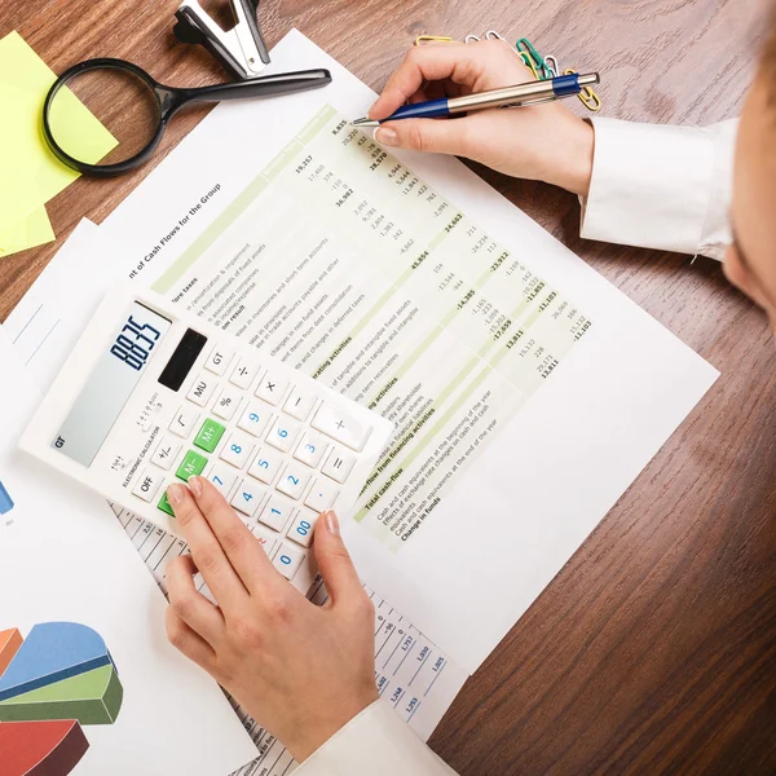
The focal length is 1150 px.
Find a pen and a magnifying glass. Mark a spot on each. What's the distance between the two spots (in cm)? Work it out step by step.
Pen: pixel (493, 98), depth ≈ 59.8 cm
Magnifying glass: pixel (139, 110), depth ≈ 60.9 cm
Offset in the image plane ≈ 18.6 cm
Depth offset = 60.9 - 59.8 = 1.1 cm
Total distance = sqrt(offset in the image plane^2 + depth offset^2) = sqrt(18.6^2 + 1.1^2) = 18.6 cm
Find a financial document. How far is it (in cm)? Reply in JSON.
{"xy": [413, 343], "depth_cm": 61.9}
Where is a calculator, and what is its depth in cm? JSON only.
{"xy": [203, 427], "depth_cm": 58.9}
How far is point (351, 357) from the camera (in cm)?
61.5
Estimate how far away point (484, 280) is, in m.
0.62
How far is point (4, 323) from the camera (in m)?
0.60
